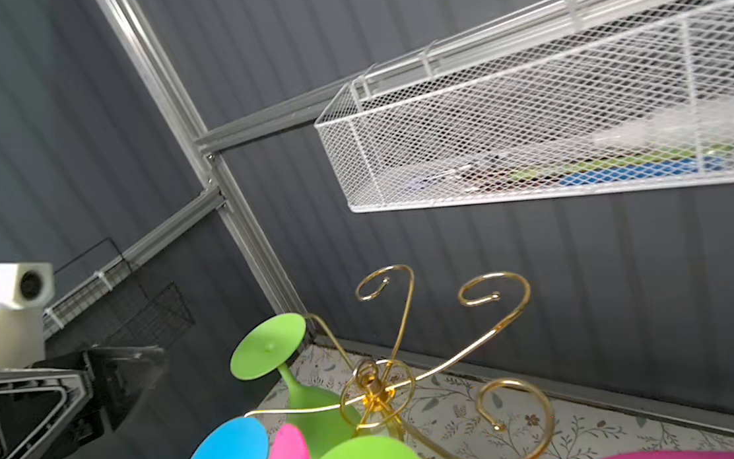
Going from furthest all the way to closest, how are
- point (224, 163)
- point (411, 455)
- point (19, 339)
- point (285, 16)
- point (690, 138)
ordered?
1. point (224, 163)
2. point (285, 16)
3. point (690, 138)
4. point (19, 339)
5. point (411, 455)

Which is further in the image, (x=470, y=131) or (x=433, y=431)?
(x=433, y=431)

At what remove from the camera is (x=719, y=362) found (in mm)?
536

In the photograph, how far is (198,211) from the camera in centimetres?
83.4

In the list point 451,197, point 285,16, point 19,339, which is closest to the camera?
point 19,339

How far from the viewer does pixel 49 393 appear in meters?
0.26

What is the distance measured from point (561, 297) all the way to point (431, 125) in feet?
0.98

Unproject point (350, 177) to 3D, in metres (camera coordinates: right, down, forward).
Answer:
(-0.021, -0.054, 0.500)

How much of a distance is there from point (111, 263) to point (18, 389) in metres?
0.51

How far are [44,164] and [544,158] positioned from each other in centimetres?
70.8

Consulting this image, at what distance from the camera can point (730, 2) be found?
0.27 metres

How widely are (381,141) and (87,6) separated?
61.6 centimetres

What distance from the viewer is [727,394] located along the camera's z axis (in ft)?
1.82

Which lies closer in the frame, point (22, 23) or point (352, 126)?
point (352, 126)

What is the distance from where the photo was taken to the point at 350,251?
2.615 feet

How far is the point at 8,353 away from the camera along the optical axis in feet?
0.97

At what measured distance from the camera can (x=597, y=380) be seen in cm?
65.0

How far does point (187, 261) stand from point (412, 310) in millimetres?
436

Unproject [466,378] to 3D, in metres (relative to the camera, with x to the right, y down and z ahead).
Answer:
(0.154, 0.224, 0.728)

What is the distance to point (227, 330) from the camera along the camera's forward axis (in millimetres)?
892

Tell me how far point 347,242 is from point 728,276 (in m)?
0.50

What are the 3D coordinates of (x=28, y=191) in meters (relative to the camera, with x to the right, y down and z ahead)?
(-0.526, -0.056, 0.634)

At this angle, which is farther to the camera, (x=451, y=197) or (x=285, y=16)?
(x=285, y=16)
